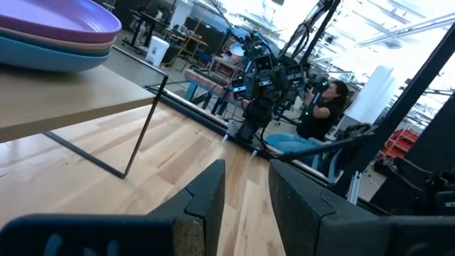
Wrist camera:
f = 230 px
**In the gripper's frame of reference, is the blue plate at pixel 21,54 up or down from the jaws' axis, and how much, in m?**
Move the gripper 0.050 m up.

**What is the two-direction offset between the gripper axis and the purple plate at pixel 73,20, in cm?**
Shift 19.3 cm left and 8.4 cm up.

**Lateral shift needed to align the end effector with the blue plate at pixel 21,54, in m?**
Estimate: 0.169 m left.

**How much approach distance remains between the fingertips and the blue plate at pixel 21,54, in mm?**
Around 86 mm to go.

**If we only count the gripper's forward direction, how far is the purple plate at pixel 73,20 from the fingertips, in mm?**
About 197 mm along the axis.

